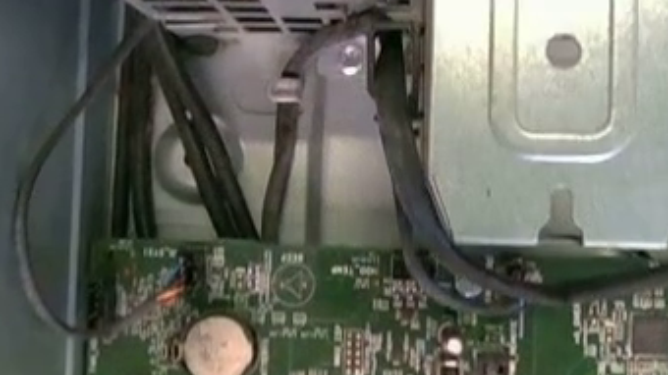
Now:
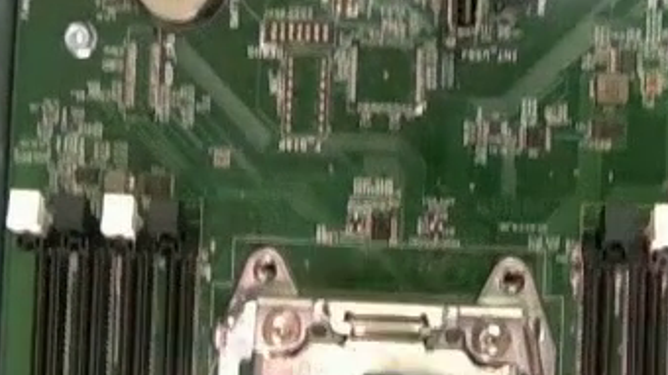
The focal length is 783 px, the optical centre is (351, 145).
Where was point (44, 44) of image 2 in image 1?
out of view
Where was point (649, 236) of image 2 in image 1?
out of view
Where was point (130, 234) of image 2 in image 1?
out of view
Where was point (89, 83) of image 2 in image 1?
out of view
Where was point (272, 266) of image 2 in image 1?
out of view
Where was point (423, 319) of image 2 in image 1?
out of view
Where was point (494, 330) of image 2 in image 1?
out of view
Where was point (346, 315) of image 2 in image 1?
out of view
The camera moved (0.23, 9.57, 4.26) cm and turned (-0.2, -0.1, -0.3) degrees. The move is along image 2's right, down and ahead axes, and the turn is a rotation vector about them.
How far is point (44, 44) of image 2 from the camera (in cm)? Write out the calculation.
Same point in image 1: out of view, so can't triangulate
Depth by eye ≈ 18.4 cm
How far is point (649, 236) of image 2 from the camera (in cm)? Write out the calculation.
Same point in image 1: out of view, so can't triangulate
Depth by eye ≈ 16.1 cm
